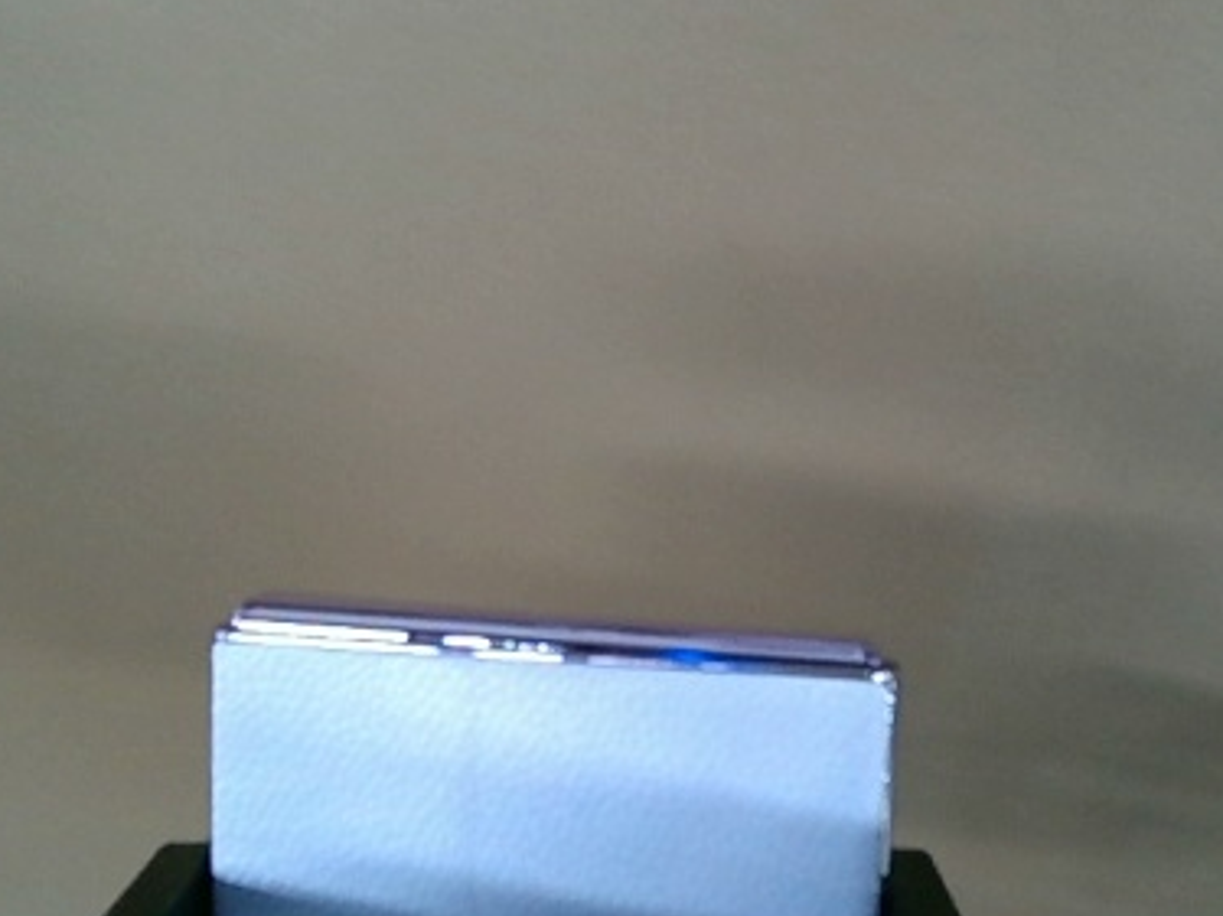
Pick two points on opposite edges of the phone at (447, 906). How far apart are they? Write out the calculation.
True size ~ 7.1 cm
Endpoints: (216, 906), (875, 906)
Size in the image = 875 - 216 = 659 px
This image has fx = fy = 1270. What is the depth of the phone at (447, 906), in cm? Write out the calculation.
Depth = focal length * true size / size in the image = 1270 * 7.1 / 659 = 13.7 cm
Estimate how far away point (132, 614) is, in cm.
34.7
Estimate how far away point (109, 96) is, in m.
0.308
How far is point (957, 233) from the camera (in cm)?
30.9
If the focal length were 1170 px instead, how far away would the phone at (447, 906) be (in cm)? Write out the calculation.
Depth = focal length * true size / size in the image = 1170 * 7.1 / 659 = 12.6 cm
